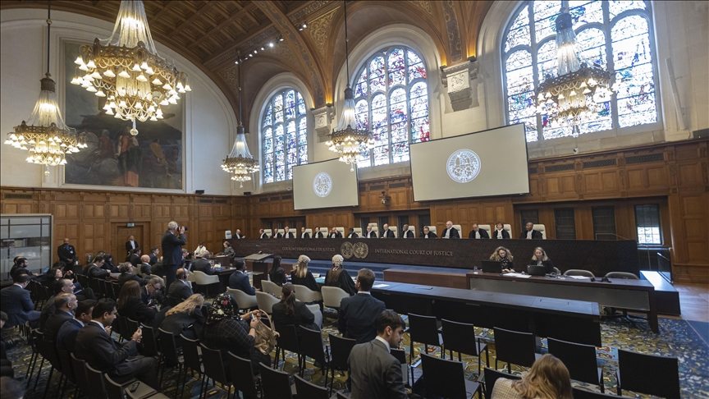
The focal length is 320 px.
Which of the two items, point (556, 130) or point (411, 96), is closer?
point (556, 130)

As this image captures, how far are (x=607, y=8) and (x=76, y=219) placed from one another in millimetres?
18421

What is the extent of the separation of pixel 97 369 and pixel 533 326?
4.51 metres

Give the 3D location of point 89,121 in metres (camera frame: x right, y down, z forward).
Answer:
(-10.10, -2.98, 12.02)

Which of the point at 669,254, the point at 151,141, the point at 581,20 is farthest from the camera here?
the point at 151,141

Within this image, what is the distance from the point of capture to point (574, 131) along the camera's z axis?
6.62m

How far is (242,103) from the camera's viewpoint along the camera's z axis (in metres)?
16.9

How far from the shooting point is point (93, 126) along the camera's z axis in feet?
39.8

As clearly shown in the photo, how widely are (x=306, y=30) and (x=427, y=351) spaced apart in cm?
1254

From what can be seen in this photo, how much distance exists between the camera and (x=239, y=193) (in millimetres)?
16812

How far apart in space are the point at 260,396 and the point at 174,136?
47.8ft

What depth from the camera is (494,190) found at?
9.84 meters

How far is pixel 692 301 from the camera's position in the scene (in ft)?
18.7

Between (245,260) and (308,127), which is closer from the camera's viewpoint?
(245,260)

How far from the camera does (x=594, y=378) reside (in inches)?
101

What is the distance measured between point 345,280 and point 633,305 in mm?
4174

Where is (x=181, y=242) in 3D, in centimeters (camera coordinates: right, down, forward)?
(-302, 75, 553)

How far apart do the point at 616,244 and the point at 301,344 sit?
6032 millimetres

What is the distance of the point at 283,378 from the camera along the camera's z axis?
7.25 ft

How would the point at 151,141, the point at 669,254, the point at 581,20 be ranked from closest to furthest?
the point at 669,254
the point at 581,20
the point at 151,141

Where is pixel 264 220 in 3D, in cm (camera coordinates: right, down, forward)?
(-474, 110, 1666)

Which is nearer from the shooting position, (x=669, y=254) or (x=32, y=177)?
(x=669, y=254)

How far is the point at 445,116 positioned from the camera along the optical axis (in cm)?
1102
